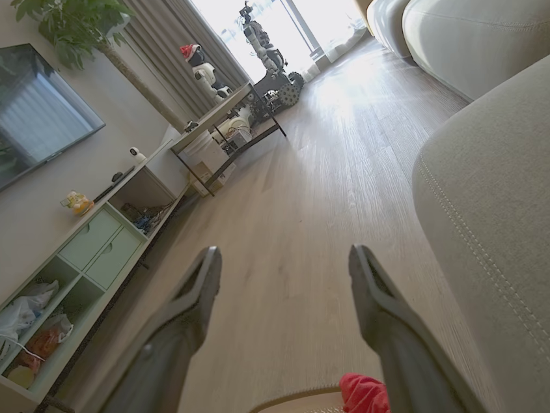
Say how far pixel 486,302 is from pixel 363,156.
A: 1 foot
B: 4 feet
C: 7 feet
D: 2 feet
B
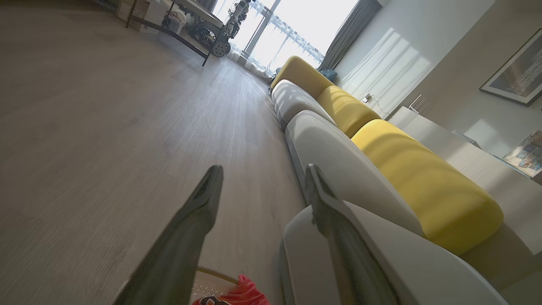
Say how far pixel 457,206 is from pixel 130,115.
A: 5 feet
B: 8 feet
A
